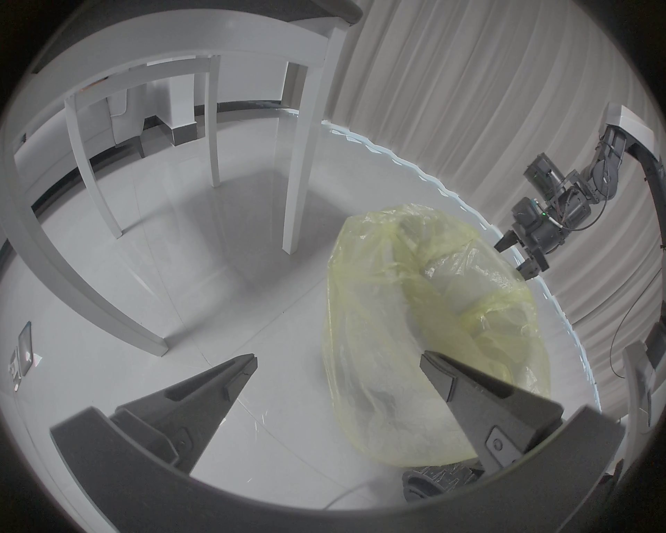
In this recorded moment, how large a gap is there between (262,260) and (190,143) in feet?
2.902

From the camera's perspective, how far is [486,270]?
0.201m

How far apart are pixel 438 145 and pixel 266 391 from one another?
4.939 ft

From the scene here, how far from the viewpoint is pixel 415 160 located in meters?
1.147

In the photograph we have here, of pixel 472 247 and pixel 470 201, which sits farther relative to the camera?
pixel 470 201

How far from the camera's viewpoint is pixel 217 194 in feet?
1.553

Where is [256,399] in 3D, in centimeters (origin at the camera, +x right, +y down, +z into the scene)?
(-12.2, 20.9, 23.1)

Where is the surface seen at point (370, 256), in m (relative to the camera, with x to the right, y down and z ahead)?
(0.031, -0.009, 0.147)

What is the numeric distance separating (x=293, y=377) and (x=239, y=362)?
23.5 cm

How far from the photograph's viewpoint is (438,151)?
3.234ft

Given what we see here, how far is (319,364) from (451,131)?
1.442 m

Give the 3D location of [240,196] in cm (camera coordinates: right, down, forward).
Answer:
(-28.6, -21.8, 49.3)

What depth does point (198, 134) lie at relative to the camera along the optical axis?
733mm

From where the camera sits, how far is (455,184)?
1035mm

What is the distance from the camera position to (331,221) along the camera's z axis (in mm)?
528

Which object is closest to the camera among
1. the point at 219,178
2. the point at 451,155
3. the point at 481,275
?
the point at 481,275

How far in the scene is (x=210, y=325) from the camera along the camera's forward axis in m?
0.276

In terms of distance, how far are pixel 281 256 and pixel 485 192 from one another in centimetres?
134.5

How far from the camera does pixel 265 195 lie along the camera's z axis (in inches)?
20.67

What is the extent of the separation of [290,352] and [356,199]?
562 millimetres

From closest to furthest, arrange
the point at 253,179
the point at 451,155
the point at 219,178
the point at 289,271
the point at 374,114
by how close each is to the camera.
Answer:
the point at 289,271 → the point at 219,178 → the point at 253,179 → the point at 451,155 → the point at 374,114

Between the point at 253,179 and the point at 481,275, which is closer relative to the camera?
the point at 481,275

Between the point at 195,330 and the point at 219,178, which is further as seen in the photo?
the point at 219,178
